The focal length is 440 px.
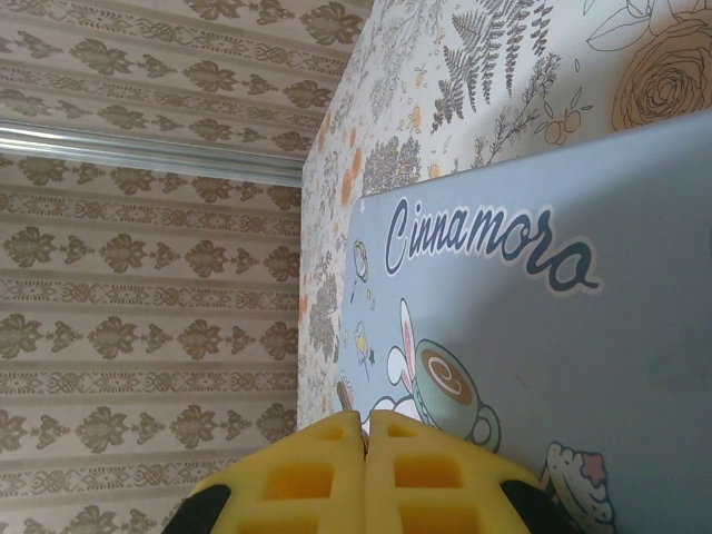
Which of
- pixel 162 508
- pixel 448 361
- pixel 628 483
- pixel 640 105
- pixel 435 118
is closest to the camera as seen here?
pixel 628 483

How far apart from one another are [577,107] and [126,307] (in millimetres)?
737

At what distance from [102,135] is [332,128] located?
43.7 centimetres

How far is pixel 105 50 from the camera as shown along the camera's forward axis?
0.545 m

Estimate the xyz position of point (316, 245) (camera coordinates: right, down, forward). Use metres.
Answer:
(-0.060, -0.030, 0.608)

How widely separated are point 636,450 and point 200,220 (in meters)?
0.801

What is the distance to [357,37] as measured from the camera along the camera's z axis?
525 mm

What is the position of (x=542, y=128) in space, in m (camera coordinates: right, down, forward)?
(0.078, -0.059, 0.183)

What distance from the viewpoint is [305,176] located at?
737mm

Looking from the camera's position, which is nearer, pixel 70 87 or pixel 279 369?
pixel 70 87

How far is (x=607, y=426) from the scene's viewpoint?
65mm

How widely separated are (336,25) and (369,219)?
0.450 metres

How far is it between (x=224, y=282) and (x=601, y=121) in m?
0.705

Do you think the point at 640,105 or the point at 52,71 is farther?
the point at 52,71

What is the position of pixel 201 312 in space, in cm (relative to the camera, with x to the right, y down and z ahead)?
(-27.3, 7.9, 75.1)

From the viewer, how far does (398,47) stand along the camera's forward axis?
351 mm

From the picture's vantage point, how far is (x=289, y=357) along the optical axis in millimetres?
777

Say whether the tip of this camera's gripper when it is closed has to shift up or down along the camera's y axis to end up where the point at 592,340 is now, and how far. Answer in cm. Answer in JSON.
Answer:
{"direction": "up", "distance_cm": 2.4}

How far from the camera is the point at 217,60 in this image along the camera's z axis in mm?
565

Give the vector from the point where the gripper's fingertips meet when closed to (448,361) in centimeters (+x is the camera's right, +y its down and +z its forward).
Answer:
(2.0, -1.4, 0.9)

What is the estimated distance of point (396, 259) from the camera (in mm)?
128

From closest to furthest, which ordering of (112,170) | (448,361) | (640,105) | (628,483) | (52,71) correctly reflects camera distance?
(628,483)
(448,361)
(640,105)
(52,71)
(112,170)

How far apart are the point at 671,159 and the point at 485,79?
7.41 inches

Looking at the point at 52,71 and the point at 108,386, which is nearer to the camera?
the point at 52,71

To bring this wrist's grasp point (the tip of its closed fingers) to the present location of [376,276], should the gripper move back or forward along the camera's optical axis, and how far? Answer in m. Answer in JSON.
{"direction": "forward", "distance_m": 0.048}

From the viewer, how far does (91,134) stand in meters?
0.724

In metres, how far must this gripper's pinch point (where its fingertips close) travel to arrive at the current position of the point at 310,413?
0.517
